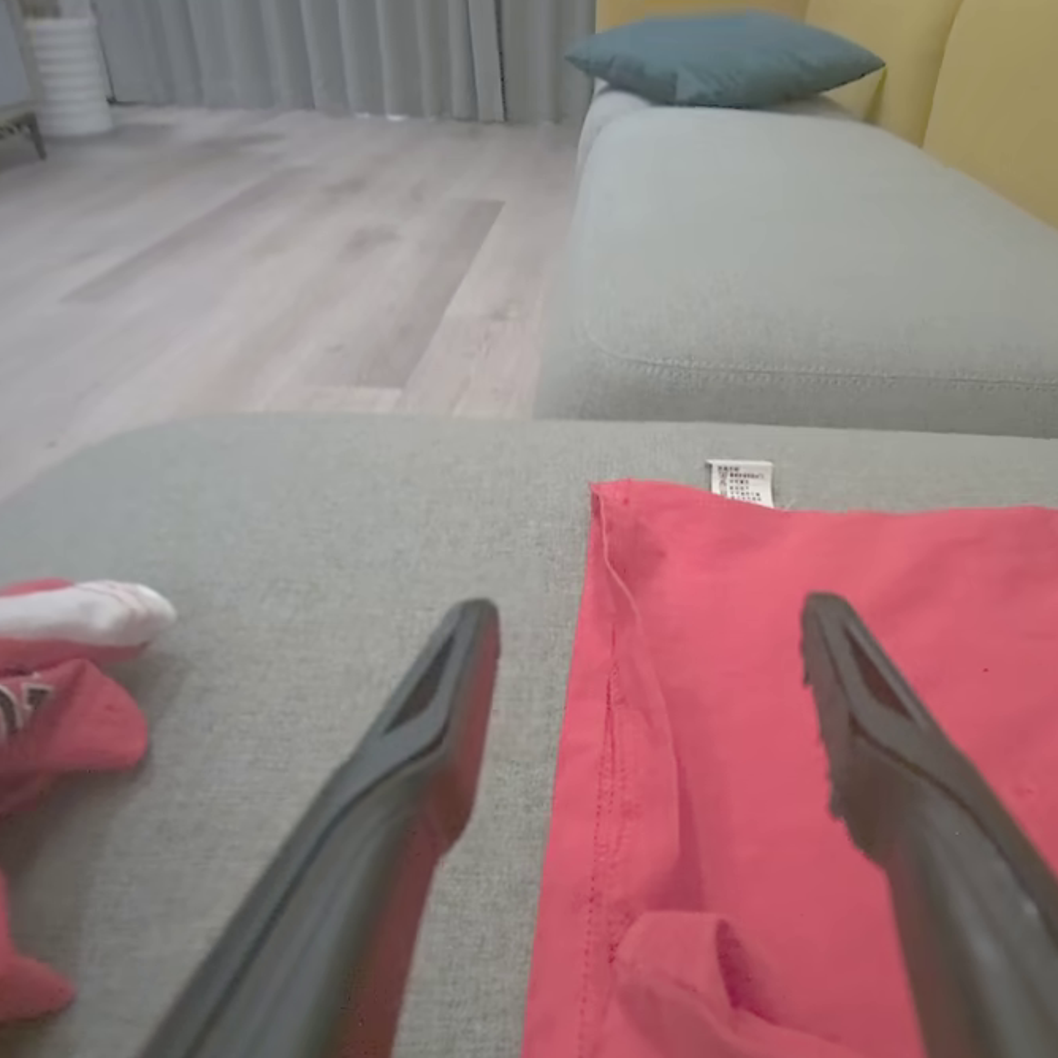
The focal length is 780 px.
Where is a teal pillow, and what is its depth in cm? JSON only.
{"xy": [746, 57], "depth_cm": 143.0}
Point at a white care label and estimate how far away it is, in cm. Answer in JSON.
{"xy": [740, 477], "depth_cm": 33.2}
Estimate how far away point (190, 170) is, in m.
2.326
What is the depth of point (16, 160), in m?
2.335
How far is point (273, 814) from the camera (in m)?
0.194
